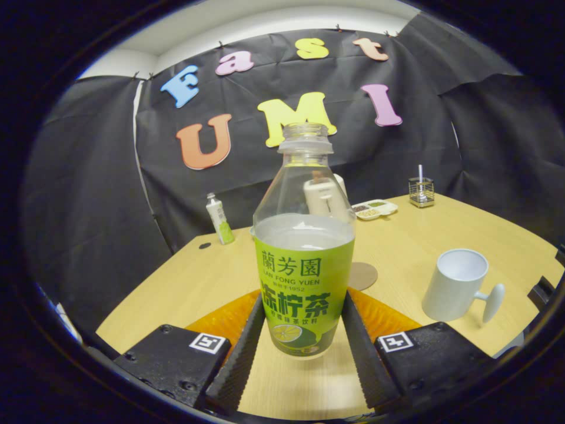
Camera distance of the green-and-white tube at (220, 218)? 25 in
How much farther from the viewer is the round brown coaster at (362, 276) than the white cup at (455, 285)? 7 in
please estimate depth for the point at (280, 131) 30 in
